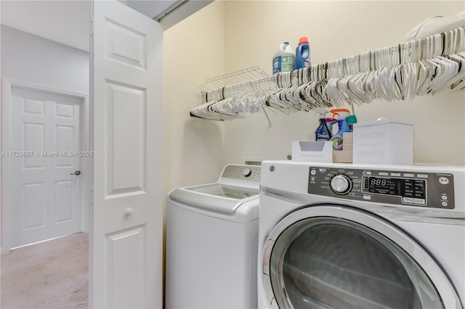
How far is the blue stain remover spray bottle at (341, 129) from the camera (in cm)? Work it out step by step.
Endpoints: (340, 108), (340, 150)
Real span: about 21.3 cm
Apparent span = 150 - 108 = 42 px
Focal length: about 210 px
Distance = focal length * real span / apparent span = 210 * 21.3 / 42 = 106.5 cm
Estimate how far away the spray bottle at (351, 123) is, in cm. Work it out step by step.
Endpoints: (346, 116), (352, 129)
Real span: about 7.7 cm
Apparent span = sqrt((352 - 346)^2 + (129 - 116)^2) = 14 px
Distance = focal length * real span / apparent span = 210 * 7.7 / 14 = 115.5 cm
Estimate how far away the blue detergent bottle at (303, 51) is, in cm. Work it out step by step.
Endpoints: (302, 36), (302, 68)
Real span: about 19.3 cm
Apparent span = 68 - 36 = 32 px
Distance = focal length * real span / apparent span = 210 * 19.3 / 32 = 126.7 cm
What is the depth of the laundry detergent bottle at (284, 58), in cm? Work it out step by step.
Endpoints: (284, 41), (284, 72)
Real span: about 18.7 cm
Apparent span = 72 - 41 = 31 px
Distance = focal length * real span / apparent span = 210 * 18.7 / 31 = 126.7 cm
